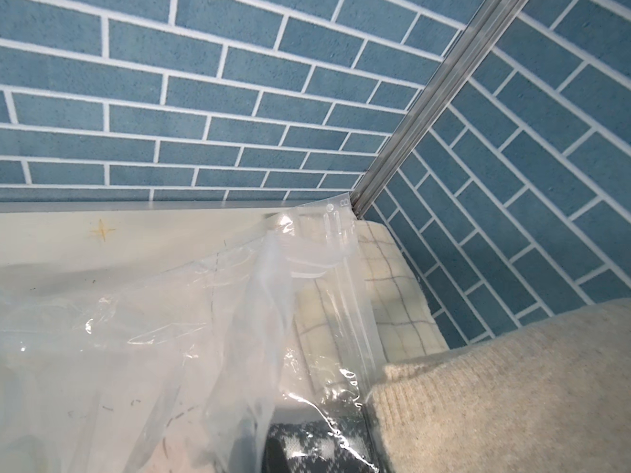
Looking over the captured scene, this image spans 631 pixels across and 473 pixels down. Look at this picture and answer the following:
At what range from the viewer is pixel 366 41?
44.4 cm

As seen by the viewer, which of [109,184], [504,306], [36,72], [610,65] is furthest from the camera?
[504,306]

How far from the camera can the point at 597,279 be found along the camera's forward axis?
0.441m

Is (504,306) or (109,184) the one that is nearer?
(109,184)

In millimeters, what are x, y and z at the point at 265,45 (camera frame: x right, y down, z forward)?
(-62, -204, 378)

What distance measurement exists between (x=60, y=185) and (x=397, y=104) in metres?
0.508

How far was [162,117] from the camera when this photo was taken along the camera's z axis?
1.224 ft

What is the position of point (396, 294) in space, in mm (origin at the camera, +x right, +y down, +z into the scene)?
(108, 79, 477)

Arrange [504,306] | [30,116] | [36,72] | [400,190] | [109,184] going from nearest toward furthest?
[36,72], [30,116], [109,184], [504,306], [400,190]

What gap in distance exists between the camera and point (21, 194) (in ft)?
1.125

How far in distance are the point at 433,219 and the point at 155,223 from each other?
17.48 inches

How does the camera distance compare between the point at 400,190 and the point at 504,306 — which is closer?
the point at 504,306

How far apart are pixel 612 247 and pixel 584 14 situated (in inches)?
9.73

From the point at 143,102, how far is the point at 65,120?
0.085 m

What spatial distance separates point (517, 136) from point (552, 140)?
38 mm

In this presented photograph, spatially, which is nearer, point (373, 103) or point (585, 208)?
point (585, 208)

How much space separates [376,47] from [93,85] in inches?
13.73

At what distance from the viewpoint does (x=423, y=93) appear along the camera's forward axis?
56.7cm

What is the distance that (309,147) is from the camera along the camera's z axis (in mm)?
537

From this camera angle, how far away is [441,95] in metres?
0.554

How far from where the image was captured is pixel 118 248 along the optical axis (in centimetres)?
36.5

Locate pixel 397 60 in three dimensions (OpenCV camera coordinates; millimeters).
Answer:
(106, -226, 492)

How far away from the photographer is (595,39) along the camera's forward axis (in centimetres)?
43.6
